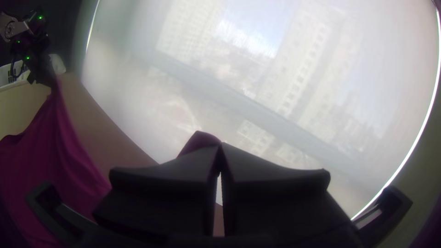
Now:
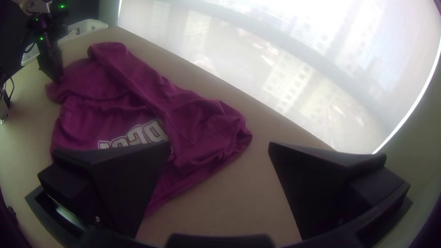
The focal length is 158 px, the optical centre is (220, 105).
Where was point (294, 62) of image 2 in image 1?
[260, 140]
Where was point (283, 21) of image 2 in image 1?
[249, 89]
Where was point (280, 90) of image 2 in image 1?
hidden
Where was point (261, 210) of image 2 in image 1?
out of view
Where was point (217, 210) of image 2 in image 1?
out of view
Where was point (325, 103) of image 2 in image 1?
hidden
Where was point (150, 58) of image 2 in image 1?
[89, 131]
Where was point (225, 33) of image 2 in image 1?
[180, 99]
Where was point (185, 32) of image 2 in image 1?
[140, 91]
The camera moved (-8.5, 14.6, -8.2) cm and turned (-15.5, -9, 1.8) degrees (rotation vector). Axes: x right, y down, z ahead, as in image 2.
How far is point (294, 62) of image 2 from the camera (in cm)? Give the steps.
In image 1: (260, 140)
Lens distortion: too large to triangulate
Depth ≈ 56.8 cm
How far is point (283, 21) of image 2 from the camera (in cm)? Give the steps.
In image 1: (249, 89)
Lens distortion: too large to triangulate
Depth ≈ 51.3 cm
